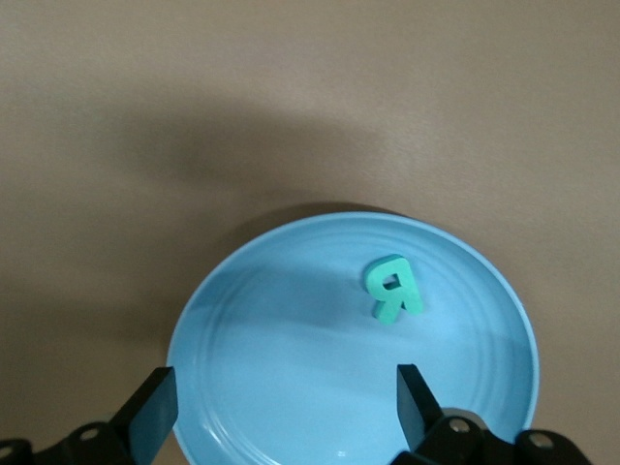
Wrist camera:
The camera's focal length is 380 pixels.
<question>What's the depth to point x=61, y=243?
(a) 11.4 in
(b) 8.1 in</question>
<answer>b</answer>
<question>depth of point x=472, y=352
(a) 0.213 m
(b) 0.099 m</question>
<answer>a</answer>
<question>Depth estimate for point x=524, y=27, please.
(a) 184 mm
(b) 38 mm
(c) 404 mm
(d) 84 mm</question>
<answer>a</answer>
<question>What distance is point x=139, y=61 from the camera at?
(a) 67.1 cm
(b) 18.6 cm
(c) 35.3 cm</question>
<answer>b</answer>
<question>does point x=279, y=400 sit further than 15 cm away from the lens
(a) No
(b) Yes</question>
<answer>b</answer>
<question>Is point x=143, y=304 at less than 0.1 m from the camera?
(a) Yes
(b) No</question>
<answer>b</answer>
